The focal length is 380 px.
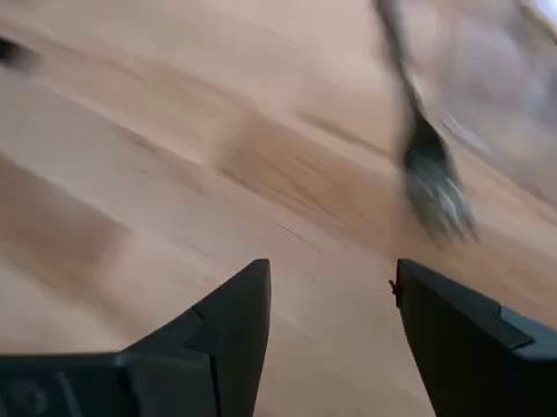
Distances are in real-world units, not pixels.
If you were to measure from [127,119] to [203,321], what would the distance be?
171 millimetres

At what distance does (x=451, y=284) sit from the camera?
8.3 centimetres

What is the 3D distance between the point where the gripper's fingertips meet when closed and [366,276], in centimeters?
5.9

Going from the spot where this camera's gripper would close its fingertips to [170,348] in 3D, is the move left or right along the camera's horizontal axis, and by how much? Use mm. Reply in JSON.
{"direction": "left", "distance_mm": 35}

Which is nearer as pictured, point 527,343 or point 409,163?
point 527,343

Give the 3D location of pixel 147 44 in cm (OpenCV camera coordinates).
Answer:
(-7.6, -9.6, 22.4)

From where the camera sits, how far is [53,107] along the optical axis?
0.726 ft

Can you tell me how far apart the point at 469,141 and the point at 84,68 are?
21.7 centimetres

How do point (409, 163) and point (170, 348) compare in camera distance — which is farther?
point (409, 163)

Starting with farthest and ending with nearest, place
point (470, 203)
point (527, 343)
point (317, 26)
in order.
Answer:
point (317, 26) > point (470, 203) > point (527, 343)

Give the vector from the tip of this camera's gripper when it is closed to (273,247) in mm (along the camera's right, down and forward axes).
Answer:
(-20, -1, 65)

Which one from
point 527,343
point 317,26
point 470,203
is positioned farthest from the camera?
point 317,26

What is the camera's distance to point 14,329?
183 mm

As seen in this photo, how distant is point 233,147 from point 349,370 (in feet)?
0.386

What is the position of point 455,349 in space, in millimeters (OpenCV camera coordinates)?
(35, 28, 71)

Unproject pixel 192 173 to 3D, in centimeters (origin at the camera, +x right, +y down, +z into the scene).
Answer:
(-4.3, -1.8, 19.3)

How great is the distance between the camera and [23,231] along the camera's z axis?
19.9cm

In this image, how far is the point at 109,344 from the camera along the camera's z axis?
17.3 cm

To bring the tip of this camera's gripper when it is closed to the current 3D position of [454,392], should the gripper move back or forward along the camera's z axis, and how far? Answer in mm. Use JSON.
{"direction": "back", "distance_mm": 36}

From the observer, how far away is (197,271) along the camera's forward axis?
0.176 meters

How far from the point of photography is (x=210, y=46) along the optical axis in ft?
0.708

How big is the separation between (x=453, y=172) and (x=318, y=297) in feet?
0.278

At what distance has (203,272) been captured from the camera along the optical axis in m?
0.176

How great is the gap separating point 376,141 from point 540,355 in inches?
5.50

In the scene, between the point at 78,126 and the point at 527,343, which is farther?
the point at 78,126

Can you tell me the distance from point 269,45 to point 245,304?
0.566 feet

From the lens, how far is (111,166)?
20.2 cm
